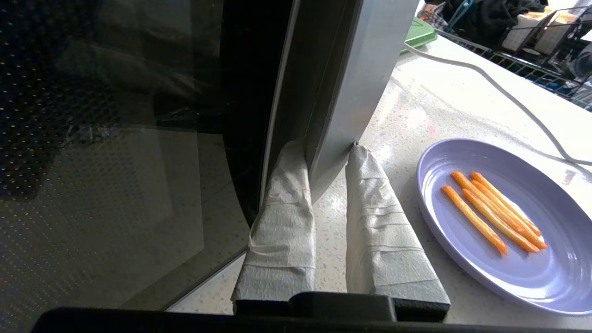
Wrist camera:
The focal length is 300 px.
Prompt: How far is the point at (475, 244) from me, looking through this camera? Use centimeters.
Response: About 28.4 cm.

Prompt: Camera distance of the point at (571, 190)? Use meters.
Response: 0.385 m from the camera.

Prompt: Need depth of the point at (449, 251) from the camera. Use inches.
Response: It's 9.9 in away.

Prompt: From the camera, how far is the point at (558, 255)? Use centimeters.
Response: Around 30.1 cm.

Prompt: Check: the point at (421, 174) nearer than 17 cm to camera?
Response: Nope

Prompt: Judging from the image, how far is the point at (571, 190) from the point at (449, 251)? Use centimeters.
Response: Roughly 26.8 cm.

